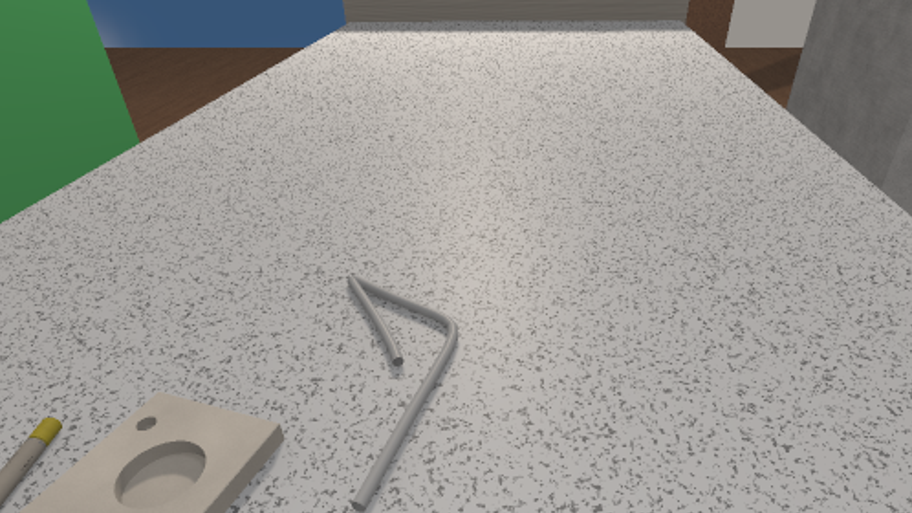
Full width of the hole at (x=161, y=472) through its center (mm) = 36
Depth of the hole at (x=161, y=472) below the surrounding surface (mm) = 8
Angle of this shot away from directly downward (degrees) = 60
